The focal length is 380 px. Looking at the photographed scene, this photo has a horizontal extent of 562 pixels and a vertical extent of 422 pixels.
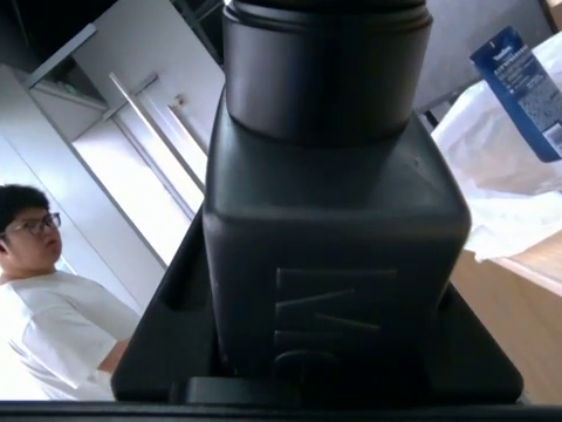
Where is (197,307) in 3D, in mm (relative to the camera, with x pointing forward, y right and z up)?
(79, -18, -20)

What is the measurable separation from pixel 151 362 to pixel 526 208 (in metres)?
0.454

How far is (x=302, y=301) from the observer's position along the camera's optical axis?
61 mm

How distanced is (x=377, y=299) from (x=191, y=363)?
0.035 meters

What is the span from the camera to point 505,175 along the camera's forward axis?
569 mm

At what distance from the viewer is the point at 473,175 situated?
52.6cm

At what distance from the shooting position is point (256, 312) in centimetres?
6.3

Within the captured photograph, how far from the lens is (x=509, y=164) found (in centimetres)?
58.1

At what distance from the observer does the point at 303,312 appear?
0.063m

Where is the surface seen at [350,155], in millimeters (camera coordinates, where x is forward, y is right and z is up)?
(63, 11, 9)

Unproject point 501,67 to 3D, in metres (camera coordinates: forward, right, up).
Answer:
(0.478, 0.269, 0.176)

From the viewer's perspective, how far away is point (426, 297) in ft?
0.202

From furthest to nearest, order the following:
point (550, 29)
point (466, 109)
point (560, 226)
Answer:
point (550, 29)
point (466, 109)
point (560, 226)

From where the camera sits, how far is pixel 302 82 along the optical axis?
0.190ft

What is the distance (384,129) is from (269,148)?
1.9cm

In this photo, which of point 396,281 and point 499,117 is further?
point 499,117

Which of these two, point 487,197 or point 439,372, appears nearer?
point 439,372

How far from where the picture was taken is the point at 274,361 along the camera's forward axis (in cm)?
7.1

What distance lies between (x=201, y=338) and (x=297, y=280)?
0.026 meters

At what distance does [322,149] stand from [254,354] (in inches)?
1.52

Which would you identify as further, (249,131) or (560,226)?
(560,226)

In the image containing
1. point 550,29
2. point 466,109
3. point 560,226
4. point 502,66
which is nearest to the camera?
point 560,226
